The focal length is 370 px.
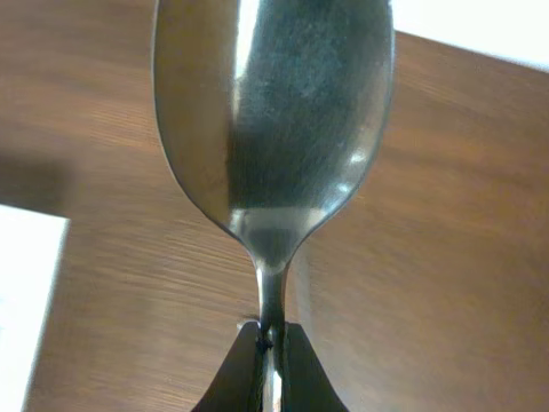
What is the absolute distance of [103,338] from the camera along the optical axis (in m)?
0.265

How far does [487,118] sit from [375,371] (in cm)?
21.7

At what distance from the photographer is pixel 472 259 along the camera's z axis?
0.286m

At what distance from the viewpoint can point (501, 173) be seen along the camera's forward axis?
0.965ft

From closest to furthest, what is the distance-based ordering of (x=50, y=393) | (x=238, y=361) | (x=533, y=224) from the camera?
(x=238, y=361)
(x=50, y=393)
(x=533, y=224)

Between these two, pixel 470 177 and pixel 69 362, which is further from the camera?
pixel 470 177

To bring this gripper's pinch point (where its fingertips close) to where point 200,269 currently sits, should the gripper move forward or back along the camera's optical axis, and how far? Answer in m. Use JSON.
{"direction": "forward", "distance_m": 0.179}

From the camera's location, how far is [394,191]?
0.944ft

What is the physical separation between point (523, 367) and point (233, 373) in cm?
30.2

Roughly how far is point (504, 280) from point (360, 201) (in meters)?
0.126

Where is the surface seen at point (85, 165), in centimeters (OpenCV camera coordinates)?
(-14.3, -3.1, 27.7)

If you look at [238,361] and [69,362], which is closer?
[238,361]

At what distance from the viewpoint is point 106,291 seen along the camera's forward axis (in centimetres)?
26.9

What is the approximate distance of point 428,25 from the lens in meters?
0.289

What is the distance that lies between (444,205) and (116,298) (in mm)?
257

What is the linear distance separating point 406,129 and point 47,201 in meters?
0.280

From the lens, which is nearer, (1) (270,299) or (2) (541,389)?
(1) (270,299)

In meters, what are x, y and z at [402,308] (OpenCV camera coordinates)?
(0.096, 0.077, 0.279)

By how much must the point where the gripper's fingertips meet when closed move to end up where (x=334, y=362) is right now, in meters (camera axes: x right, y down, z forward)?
(0.045, 0.080, 0.177)

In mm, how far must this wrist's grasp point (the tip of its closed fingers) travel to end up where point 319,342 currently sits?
193

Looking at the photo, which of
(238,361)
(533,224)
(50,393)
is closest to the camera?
(238,361)

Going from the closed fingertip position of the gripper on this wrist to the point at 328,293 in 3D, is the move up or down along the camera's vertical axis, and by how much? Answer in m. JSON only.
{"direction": "down", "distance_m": 0.031}

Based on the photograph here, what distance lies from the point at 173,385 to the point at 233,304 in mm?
71

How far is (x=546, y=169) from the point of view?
0.972ft

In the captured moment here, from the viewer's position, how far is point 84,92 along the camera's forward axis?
0.283 m

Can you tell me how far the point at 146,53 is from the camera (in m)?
0.289

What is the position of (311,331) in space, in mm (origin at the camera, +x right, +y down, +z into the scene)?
(27, 92, 274)
